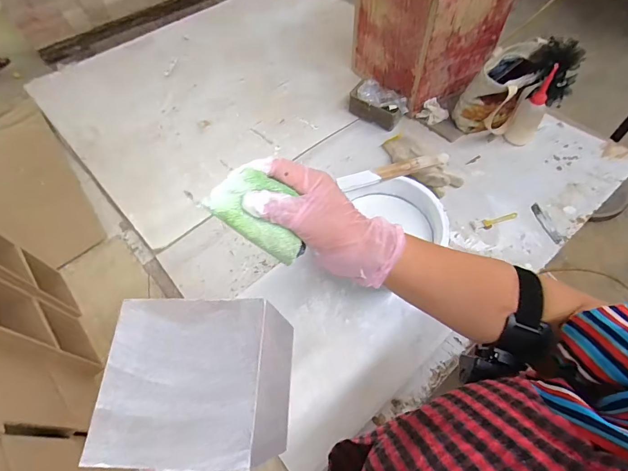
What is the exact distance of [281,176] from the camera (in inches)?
12.02

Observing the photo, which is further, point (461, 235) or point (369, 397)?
point (461, 235)

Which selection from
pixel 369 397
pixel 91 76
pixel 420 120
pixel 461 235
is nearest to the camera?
pixel 369 397

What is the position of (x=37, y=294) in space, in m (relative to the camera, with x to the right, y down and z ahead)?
(-0.406, 0.088, 0.560)

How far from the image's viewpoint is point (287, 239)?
0.972ft

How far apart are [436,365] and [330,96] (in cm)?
67.0

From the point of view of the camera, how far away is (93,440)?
243mm

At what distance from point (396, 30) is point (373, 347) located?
26.50 inches

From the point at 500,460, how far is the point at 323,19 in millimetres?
1286

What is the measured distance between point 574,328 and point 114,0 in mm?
2821

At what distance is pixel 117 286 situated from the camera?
69.0 centimetres

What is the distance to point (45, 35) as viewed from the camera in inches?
86.79

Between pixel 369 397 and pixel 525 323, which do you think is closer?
pixel 525 323

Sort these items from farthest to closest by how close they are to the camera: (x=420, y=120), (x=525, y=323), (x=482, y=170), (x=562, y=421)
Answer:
(x=420, y=120) → (x=482, y=170) → (x=525, y=323) → (x=562, y=421)

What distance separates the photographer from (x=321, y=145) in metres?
0.834

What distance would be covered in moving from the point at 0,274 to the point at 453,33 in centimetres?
88.8

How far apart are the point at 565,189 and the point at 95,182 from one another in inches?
40.20

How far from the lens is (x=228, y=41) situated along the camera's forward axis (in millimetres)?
1094

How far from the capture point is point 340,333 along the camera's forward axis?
0.603m

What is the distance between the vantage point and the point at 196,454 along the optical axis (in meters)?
0.233

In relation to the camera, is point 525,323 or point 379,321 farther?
point 379,321

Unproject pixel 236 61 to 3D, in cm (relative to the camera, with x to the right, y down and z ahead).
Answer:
(-21.7, -49.4, 104.0)

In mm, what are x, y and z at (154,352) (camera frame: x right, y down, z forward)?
(-112, 83, 263)
